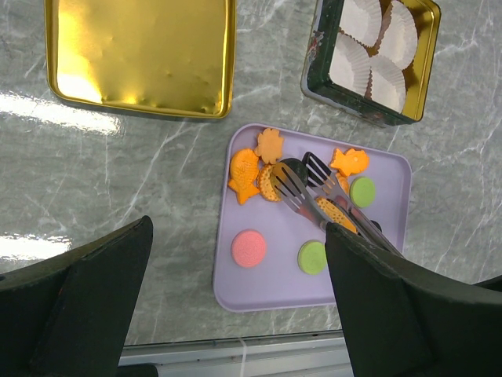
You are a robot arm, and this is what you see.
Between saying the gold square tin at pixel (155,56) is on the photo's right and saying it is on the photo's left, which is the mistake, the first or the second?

The first.

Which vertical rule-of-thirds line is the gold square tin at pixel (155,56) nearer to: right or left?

Left.

